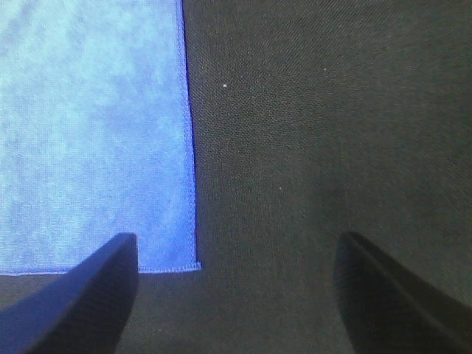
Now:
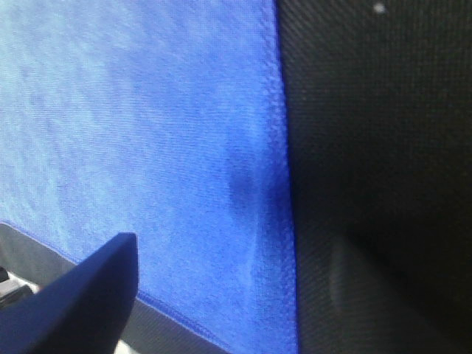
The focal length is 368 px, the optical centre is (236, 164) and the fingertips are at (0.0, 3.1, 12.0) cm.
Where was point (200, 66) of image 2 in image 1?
[149, 110]
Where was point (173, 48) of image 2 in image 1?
[135, 102]
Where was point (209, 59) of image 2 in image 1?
[155, 106]
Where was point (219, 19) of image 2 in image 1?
[161, 89]
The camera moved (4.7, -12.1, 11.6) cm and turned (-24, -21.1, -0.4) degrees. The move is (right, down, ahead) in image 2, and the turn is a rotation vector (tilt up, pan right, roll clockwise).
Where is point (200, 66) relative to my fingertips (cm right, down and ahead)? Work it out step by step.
Same point in image 1: (149, 110)
Lens distortion: small
Corrected for the turn = (149, 110) rotated by (24, 21.1, 0.4) degrees = (287, -68)
Parallax in y = -68 - 66 = -134 px
Pixels from centre = -68 - 164 = -232 px
Depth = (focal length · move down - pixels from centre · move ahead) / parallax = (368 · (-12.1) - (-232) · 11.6) / (-134) = (-4452.8 - (-2691.2)) / (-134) = -1761.6 / (-134) = 13.1 cm
Right of the camera = (x - centre x) · depth / focal length = (200 - 236) · 13.1 / 368 = -1.3 cm
Down from the camera = (y - centre y) · depth / focal length = (66 - 164) · 13.1 / 368 = -3.5 cm
From the fingertips = (right, down, depth) - fingertips = (-1.3, -3.5, 13.1) - (0.0, 3.1, 12.0) = (-1.3, -6.6, 1.1) cm
Is that point where the fingertips would close? no
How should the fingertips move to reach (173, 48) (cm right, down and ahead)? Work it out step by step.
Same point in image 1: (135, 102)
Lens distortion: small
Corrected for the turn = (135, 102) rotated by (24, 21.1, 0.4) degrees = (271, -76)
Parallax in y = -76 - 48 = -124 px
Pixels from centre = -76 - 164 = -240 px
Depth = (focal length · move down - pixels from centre · move ahead) / parallax = (368 · (-12.1) - (-240) · 11.6) / (-124) = (-4452.8 - (-2784)) / (-124) = -1668.8 / (-124) = 13.5 cm
Right of the camera = (x - centre x) · depth / focal length = (173 - 236) · 13.5 / 368 = -2.3 cm
Down from the camera = (y - centre y) · depth / focal length = (48 - 164) · 13.5 / 368 = -4.3 cm
From the fingertips = (right, down, depth) - fingertips = (-2.3, -4.3, 13.5) - (0.0, 3.1, 12.0) = (-2.3, -7.4, 1.5) cm
Is that point where the fingertips would close? no
